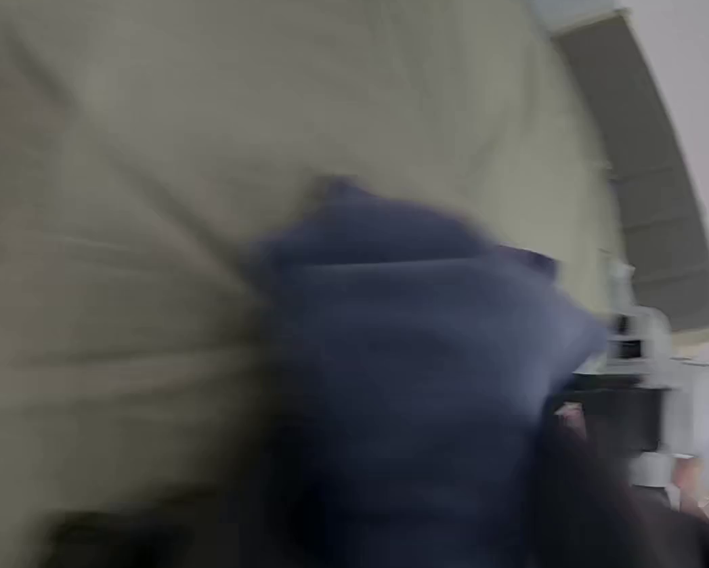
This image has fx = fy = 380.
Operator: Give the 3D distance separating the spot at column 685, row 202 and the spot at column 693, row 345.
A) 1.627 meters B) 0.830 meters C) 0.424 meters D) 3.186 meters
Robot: C
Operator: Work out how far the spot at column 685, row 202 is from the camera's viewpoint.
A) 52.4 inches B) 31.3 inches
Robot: B
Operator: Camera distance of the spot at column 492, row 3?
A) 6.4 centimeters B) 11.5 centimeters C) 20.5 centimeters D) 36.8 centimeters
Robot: D
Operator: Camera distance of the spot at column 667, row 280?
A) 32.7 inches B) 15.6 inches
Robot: A
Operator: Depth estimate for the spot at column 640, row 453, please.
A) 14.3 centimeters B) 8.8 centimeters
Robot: A
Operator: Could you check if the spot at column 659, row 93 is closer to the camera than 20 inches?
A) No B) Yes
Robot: A
